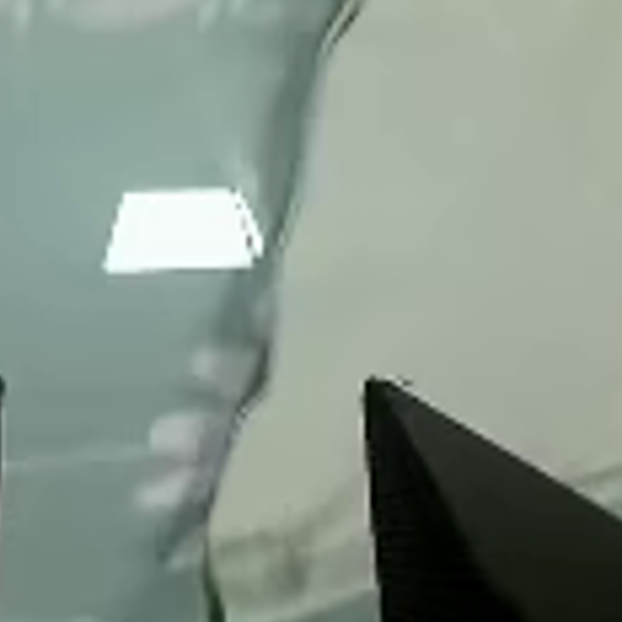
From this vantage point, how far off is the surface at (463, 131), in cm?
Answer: 27.5
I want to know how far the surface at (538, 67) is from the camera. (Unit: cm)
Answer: 27.3
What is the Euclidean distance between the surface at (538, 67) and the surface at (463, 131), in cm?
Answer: 2.1
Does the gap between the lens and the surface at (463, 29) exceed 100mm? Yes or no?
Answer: yes
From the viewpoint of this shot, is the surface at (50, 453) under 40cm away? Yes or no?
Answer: yes
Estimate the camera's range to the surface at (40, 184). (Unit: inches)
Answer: 9.2
